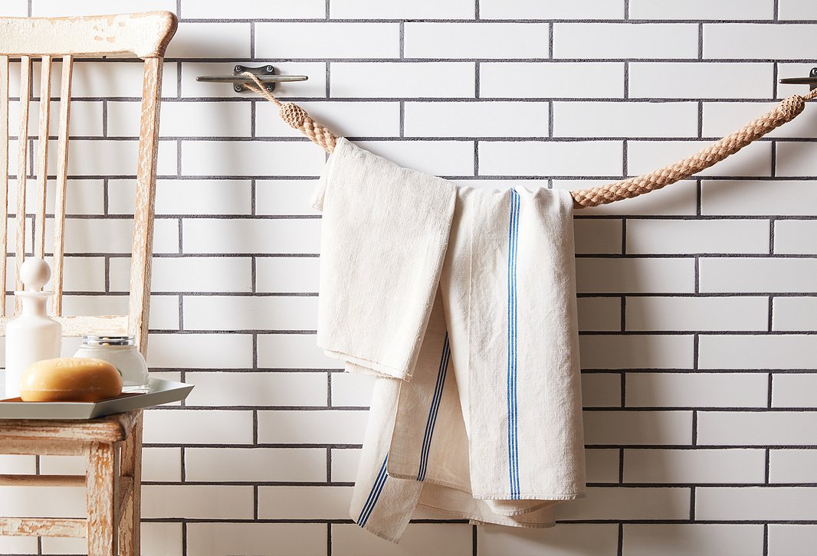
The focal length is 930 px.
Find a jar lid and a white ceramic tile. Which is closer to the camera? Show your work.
Jar lid: at (108, 340), depth ~ 109.6 cm
White ceramic tile: at (552, 80), depth ~ 134.6 cm
Depths: 109.6 < 134.6
Closer: jar lid
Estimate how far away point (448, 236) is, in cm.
126.3
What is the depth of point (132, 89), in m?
1.353
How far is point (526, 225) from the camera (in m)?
1.270
